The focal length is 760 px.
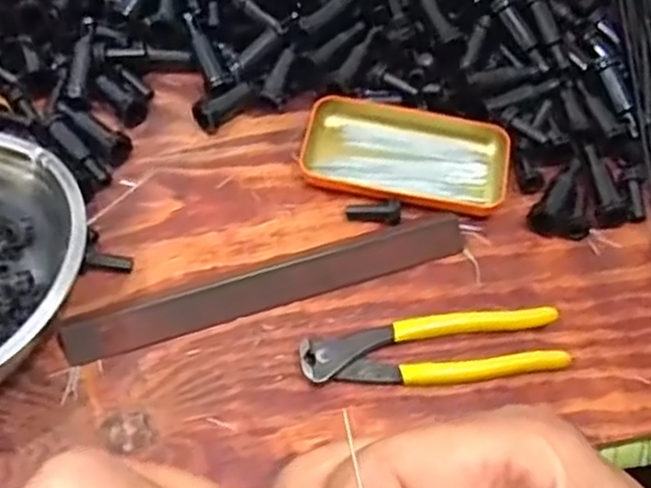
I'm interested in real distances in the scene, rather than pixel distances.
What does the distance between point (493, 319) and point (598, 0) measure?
0.325 m

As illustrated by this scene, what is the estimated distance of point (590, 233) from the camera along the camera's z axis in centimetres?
53.2

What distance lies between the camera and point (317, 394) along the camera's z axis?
18.12 inches

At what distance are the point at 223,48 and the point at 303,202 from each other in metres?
0.151

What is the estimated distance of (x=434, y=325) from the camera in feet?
1.589

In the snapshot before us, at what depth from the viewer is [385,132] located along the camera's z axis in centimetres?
57.1

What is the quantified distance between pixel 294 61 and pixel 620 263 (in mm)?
281

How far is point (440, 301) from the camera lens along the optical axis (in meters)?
0.504

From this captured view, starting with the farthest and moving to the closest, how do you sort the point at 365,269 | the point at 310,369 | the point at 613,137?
the point at 613,137, the point at 365,269, the point at 310,369

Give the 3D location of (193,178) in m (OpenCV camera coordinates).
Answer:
(-0.095, -0.047, 0.543)

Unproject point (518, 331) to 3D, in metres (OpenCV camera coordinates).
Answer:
(0.125, 0.057, 0.489)

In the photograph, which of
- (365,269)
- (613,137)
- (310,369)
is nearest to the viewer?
(310,369)

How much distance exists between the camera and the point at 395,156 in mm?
573

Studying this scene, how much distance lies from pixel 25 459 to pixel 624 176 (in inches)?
17.49

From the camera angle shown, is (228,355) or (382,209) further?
(382,209)

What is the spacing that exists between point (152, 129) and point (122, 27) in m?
0.092

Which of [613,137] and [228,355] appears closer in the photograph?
[228,355]

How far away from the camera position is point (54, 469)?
0.443 ft

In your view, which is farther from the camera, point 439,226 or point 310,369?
point 439,226

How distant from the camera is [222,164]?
1.819 feet

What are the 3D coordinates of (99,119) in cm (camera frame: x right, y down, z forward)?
(-16.9, -9.3, 56.2)

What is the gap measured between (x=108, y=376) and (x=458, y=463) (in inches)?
13.57

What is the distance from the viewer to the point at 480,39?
23.25 inches
